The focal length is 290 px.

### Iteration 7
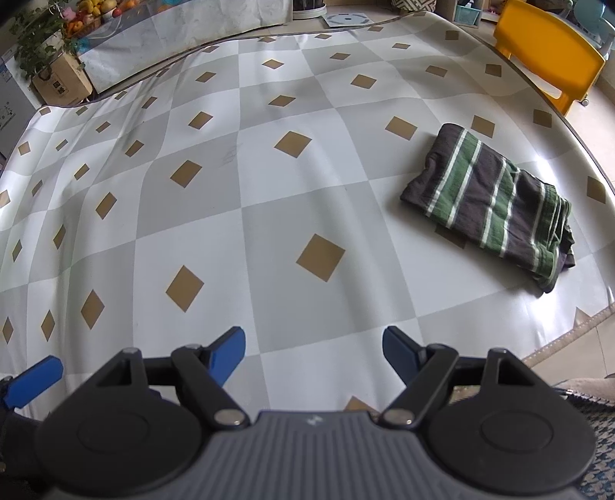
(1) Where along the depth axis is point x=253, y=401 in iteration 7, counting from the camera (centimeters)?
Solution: approximately 27.2 cm

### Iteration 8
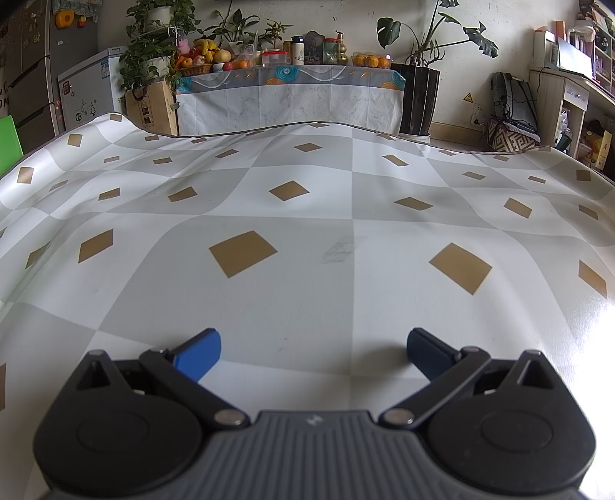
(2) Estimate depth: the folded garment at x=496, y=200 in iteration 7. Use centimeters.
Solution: approximately 33.1 cm
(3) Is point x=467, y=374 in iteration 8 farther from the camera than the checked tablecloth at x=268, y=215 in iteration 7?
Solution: nope
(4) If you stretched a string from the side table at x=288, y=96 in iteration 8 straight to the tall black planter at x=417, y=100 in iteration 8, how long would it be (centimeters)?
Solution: approximately 68.6 cm
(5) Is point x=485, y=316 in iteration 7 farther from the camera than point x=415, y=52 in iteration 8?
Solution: nope
